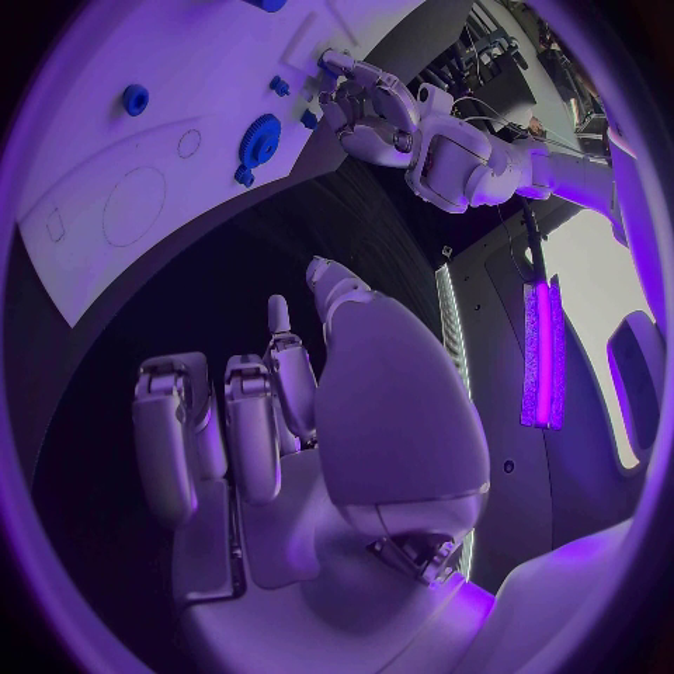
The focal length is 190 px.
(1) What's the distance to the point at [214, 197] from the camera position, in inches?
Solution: 7.7 in.
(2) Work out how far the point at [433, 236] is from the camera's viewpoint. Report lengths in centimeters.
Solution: Somewhere near 226.1 cm.
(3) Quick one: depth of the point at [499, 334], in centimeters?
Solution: 127.7 cm, roughly.
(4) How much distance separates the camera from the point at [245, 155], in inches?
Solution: I'd say 6.8 in.
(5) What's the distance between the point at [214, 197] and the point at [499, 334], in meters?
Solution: It's about 1.956 m.
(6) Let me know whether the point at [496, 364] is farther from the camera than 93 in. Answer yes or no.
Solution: no
